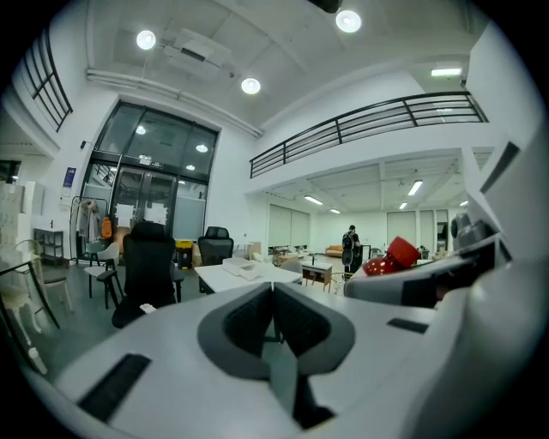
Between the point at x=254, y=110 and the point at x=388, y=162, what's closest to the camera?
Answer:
The point at x=388, y=162
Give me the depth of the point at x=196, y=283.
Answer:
Roughly 2.28 m
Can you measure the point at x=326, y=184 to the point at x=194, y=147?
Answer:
Roughly 4.11 m
